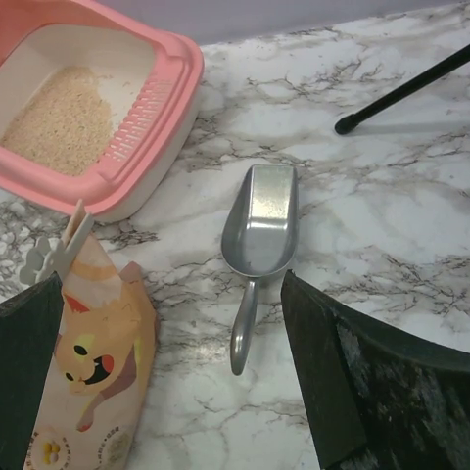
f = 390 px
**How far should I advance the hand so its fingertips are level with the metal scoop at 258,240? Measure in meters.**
about 0.202 m

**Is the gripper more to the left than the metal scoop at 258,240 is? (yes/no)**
yes

